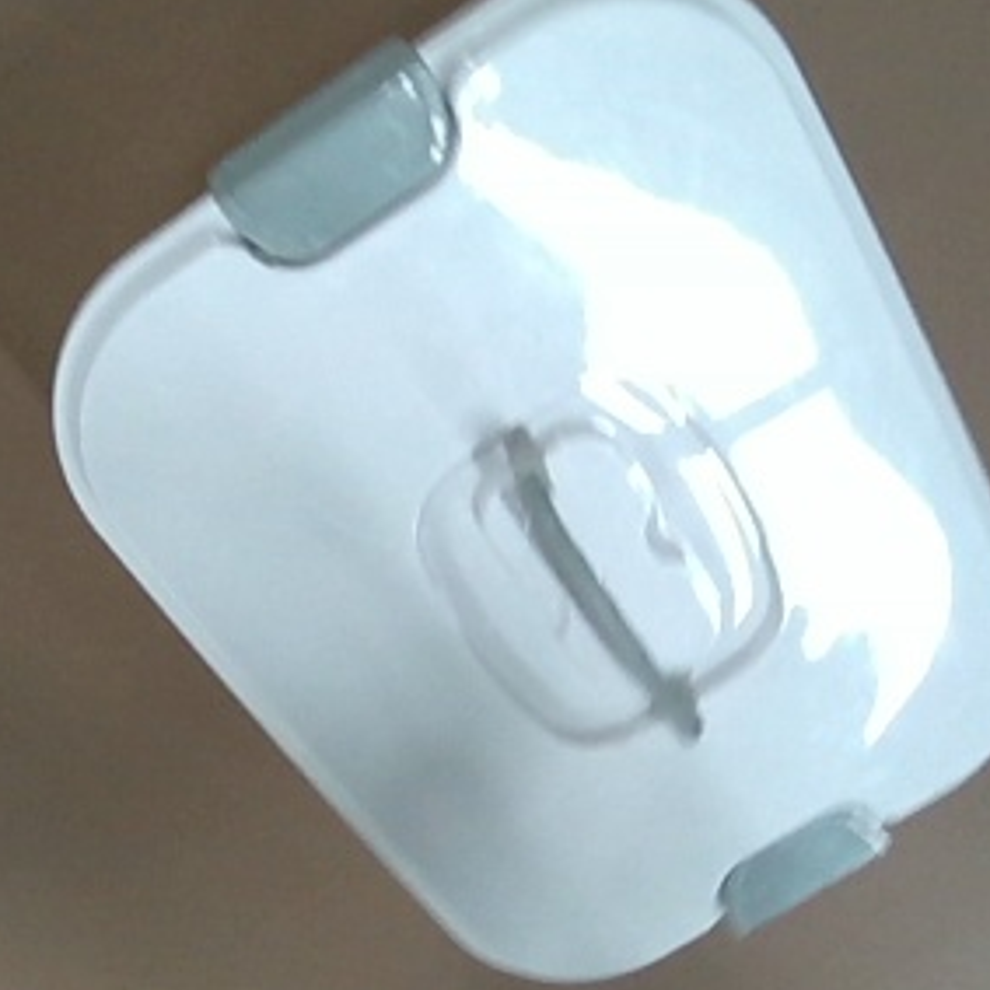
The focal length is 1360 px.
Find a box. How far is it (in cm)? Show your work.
Position in the image: (274, 519)
Endpoints: (260, 720), (889, 258)
Span in the image = sqrt((889 - 260)**2 + (720 - 258)**2) = 780 px
Real span ~ 23.9 cm
Depth = focal length * real span / span in the image = 1360 * 23.9 / 780 = 41.7 cm
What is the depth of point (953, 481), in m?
0.43
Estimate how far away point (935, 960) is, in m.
0.76
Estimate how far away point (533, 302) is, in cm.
38.3
